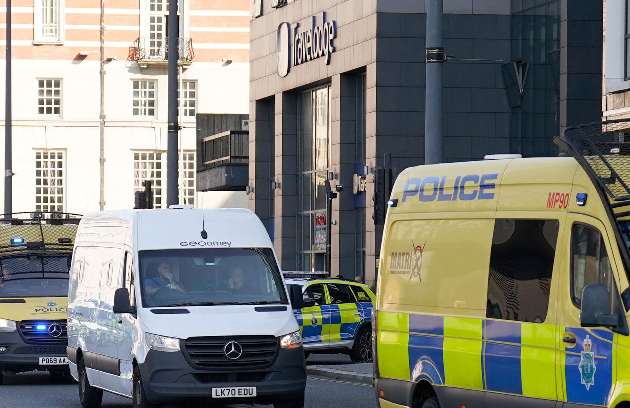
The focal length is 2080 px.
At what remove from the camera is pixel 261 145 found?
65.9 m

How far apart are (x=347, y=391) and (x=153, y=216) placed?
680cm

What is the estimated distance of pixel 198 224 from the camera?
24435mm

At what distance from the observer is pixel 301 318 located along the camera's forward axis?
122 ft

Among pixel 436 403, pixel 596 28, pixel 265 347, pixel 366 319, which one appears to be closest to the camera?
pixel 436 403

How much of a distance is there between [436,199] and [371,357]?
23166 millimetres

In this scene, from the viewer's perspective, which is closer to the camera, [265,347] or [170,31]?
[265,347]

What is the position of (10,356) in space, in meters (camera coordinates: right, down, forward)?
(-4.64, 2.32, 31.50)

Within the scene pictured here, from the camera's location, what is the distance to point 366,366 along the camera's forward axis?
36.3 m

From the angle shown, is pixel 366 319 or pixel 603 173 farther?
pixel 366 319

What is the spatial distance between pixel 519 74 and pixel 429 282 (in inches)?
1488

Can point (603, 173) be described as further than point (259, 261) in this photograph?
No

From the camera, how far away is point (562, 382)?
1440cm

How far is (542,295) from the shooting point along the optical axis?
14.8 m

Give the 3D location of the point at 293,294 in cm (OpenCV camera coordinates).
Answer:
(-37, 158, 3631)

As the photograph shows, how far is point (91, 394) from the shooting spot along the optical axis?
2624 centimetres

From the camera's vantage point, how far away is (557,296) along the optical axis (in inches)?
575

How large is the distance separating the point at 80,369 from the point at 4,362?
5374mm

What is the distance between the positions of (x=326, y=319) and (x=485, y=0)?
18.7 metres

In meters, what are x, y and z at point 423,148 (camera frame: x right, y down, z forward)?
(2.88, -1.46, 55.28)

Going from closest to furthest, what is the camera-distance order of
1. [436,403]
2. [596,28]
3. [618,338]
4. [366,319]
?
[618,338]
[436,403]
[366,319]
[596,28]

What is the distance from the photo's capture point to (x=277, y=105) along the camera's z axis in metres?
63.6

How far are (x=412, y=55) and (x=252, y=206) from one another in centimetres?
1374
